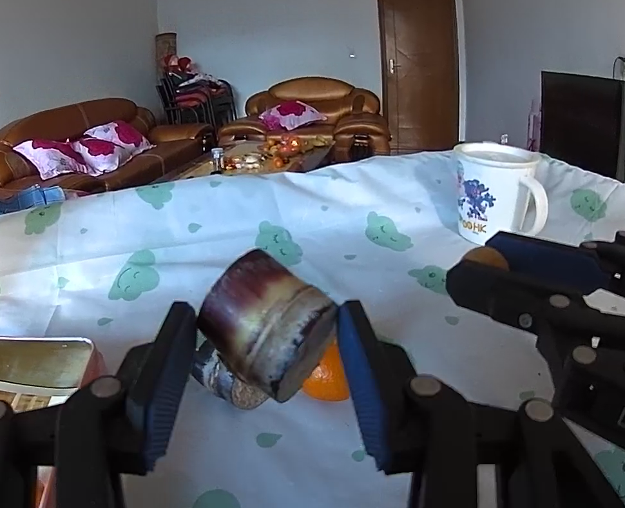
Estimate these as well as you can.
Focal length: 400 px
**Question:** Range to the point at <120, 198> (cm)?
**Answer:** Close to 38.3 cm.

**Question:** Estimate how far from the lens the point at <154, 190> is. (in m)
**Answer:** 0.398 m.

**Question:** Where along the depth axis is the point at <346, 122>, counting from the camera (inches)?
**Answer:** Estimated at 132.2 in.

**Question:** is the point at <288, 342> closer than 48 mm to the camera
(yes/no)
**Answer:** No

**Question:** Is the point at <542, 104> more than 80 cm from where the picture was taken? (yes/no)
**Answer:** Yes

